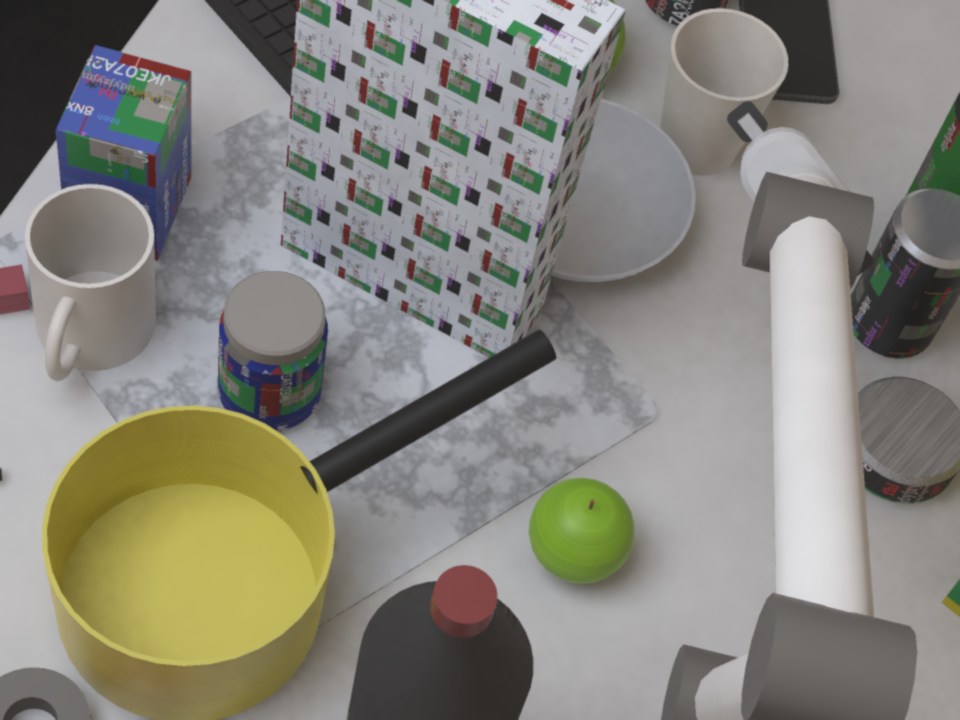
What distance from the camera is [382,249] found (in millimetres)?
1313

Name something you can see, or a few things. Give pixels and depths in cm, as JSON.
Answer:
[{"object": "pot", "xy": [216, 544], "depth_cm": 124.3}, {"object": "can", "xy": [910, 276], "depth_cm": 131.1}]

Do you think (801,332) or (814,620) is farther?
(801,332)

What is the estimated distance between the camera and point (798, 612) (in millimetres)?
799

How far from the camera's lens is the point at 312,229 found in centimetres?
133.8

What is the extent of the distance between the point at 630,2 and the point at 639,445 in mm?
402

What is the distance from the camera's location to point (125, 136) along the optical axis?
1259 mm

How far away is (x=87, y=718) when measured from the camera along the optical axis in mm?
1159

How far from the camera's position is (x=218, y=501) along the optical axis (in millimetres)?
1259

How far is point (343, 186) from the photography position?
128.1 cm

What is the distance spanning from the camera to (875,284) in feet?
4.416

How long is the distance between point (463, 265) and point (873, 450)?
0.992ft

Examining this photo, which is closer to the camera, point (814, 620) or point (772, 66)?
point (814, 620)

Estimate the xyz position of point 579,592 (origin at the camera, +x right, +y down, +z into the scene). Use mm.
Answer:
(64, 151, 1265)

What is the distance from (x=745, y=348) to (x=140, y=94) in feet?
1.491

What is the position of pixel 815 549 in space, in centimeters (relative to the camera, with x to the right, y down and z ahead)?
(14.5, 8.2, 84.3)

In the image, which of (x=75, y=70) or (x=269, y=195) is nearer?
(x=269, y=195)

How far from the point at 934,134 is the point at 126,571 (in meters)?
0.710
